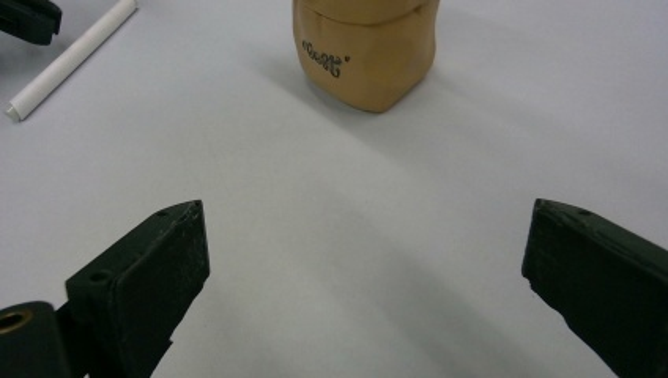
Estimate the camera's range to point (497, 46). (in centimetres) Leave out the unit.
22.4
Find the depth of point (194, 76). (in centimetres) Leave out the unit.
24.8
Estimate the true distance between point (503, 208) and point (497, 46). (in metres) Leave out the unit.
0.122
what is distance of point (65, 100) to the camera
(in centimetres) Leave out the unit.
25.4
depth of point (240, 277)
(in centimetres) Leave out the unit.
16.2
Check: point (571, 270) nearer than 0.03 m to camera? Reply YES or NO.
NO
